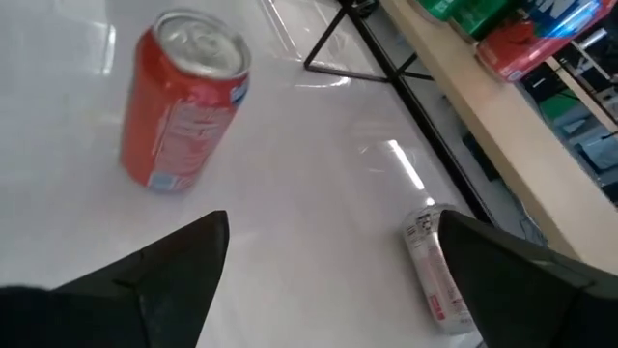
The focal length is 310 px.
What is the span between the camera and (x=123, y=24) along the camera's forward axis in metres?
0.313

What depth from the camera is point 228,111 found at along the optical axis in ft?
0.592

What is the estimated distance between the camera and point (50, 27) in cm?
26.8

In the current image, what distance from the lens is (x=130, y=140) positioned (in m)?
0.205

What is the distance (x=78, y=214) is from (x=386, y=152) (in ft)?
1.171

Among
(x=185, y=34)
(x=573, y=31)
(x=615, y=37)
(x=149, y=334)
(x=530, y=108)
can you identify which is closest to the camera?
(x=149, y=334)

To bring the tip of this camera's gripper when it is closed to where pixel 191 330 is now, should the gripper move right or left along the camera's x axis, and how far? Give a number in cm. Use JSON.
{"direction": "left", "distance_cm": 4.0}

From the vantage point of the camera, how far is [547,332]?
0.067m

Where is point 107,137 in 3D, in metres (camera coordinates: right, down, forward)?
(-0.157, -0.028, 0.242)

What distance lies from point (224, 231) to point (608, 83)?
3.750 meters

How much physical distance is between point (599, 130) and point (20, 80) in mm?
3591

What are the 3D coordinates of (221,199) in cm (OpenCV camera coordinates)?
(-7.3, 2.2, 26.6)

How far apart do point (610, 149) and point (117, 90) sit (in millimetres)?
3659

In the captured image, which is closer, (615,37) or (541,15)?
(541,15)

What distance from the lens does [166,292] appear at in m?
0.066

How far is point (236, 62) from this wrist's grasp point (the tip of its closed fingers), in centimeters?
11.8

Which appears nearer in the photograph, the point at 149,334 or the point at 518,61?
the point at 149,334

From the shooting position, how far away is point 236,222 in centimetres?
26.1

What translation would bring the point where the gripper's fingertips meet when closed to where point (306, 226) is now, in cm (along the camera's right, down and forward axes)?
(-1.2, 3.2, 18.8)

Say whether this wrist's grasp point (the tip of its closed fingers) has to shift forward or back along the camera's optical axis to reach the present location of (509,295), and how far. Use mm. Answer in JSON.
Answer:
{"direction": "back", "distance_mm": 33}

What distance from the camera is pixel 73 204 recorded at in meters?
0.206

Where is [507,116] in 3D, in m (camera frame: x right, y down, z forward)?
(0.213, -0.061, 0.331)

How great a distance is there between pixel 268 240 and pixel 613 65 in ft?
12.071

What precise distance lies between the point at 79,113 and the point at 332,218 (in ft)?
0.778

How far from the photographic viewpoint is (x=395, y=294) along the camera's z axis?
0.309 metres

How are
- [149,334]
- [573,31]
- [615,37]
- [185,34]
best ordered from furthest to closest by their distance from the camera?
[615,37], [573,31], [185,34], [149,334]

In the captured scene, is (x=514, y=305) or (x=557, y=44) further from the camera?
(x=557, y=44)
